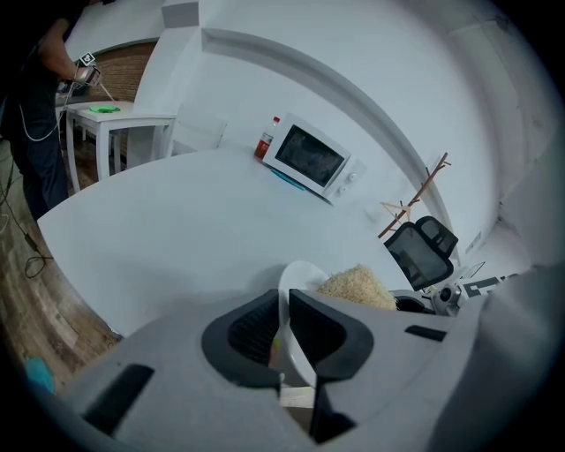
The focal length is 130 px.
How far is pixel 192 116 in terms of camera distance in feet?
1.84

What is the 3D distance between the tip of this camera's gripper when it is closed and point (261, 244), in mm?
92

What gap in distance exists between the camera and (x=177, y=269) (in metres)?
0.10

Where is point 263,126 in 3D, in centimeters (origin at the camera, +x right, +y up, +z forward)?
(-13.9, 70.9, 81.9)

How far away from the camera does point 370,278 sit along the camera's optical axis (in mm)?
126

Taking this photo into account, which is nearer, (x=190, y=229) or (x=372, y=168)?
(x=190, y=229)

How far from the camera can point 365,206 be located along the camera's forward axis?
1098 mm

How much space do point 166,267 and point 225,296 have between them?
61mm

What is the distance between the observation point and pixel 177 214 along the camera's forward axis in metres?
0.14

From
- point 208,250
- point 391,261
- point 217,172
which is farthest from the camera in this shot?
point 391,261

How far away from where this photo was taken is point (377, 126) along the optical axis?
0.76 meters

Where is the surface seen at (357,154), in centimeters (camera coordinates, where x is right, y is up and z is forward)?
(58.5, 55.9, 88.5)

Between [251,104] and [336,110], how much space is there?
61.2 cm

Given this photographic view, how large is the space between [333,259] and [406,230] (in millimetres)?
986

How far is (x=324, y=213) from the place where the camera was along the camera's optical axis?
1.567 feet

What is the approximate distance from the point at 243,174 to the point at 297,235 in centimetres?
24.4

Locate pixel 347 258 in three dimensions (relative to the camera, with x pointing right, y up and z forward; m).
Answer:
(0.154, -0.078, 0.296)

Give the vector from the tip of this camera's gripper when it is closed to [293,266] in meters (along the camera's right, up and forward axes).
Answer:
(0.004, 0.007, 0.039)

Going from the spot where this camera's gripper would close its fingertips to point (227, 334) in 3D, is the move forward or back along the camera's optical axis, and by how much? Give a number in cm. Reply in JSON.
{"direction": "back", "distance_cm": 6.0}

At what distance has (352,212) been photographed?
44.62 inches

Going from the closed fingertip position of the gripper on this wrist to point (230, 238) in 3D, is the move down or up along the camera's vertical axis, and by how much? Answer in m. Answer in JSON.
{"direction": "up", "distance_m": 0.036}

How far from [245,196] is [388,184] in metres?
1.28

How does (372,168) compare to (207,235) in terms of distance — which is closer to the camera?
(207,235)

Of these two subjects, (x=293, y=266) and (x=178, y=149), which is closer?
(x=293, y=266)

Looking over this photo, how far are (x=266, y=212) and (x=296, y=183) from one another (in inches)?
14.86

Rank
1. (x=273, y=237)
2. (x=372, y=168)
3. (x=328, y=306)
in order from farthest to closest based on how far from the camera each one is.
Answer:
(x=372, y=168), (x=273, y=237), (x=328, y=306)

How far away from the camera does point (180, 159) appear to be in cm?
24.7
